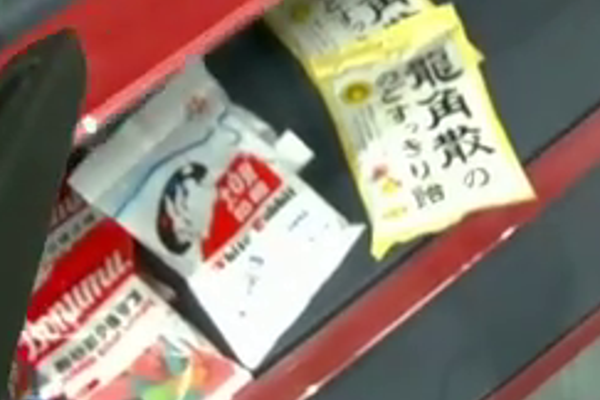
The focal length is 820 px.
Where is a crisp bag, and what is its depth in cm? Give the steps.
Position in the image: (122, 356)
Endpoints: (62, 396), (168, 307)
Size in pixels = √((168 - 62)² + (396 - 307)²) = 138 px
True size ≈ 10.2 cm
Distance = focal length · true size / size in pixels = 820 · 10.2 / 138 = 60.6 cm
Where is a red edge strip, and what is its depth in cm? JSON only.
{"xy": [290, 381], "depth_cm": 62.9}
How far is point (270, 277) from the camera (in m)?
0.627
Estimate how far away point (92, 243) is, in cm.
65.6
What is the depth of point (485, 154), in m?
0.635
